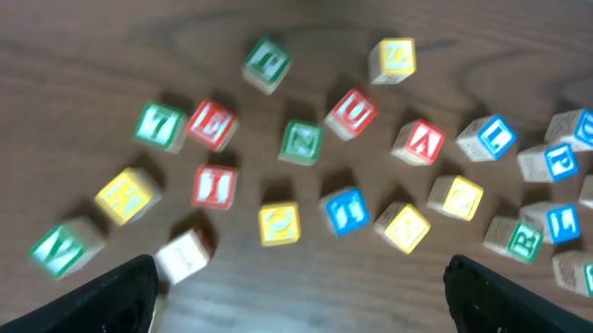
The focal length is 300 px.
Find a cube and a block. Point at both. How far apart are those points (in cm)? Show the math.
Cube: at (353, 112), depth ≈ 25.3 cm
Block: at (456, 194), depth ≈ 26.2 cm
Difference in the image plane ≈ 11.6 cm
Depth difference = 26.2 − 25.3 = 0.9 cm
Straight-line distance = √(difference in the image plane² + depth difference²) = √(11.6² + 0.9²) = 11.6 cm
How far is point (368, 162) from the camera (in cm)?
28.5
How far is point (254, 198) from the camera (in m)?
0.271
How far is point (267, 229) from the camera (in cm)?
24.1
